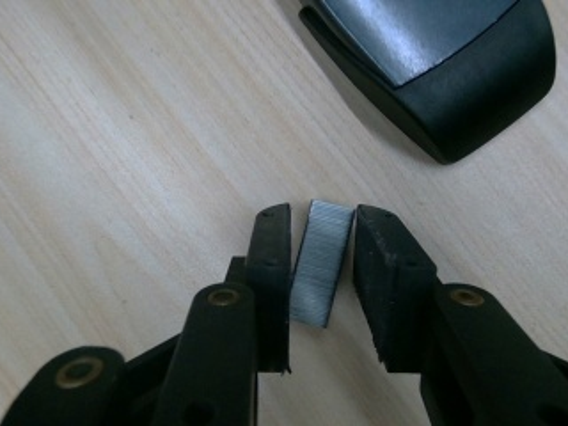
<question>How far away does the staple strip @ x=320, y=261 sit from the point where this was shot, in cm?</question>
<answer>The depth is 9.4 centimeters.</answer>
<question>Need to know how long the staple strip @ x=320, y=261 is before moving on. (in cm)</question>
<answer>About 3.0 centimeters.</answer>
